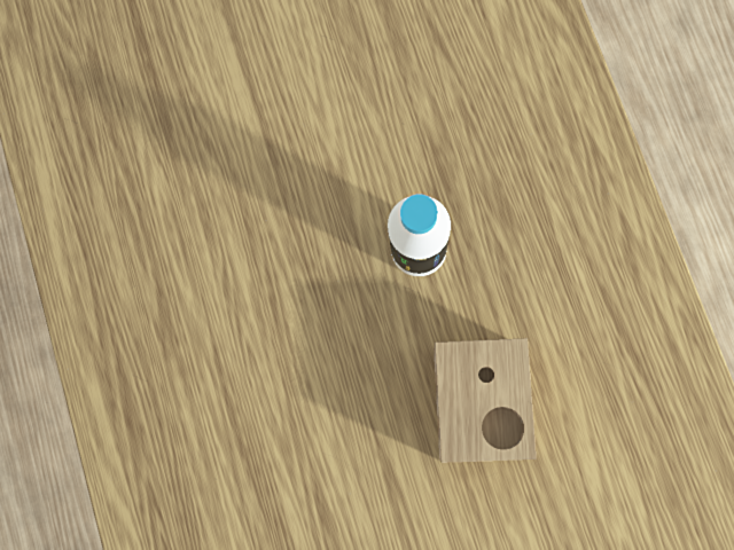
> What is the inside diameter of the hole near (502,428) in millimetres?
About 36mm
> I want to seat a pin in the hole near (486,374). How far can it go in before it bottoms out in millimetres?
About 13mm
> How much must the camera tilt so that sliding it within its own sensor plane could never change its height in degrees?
About 11 degrees
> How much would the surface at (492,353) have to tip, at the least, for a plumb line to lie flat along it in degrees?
About 90 degrees
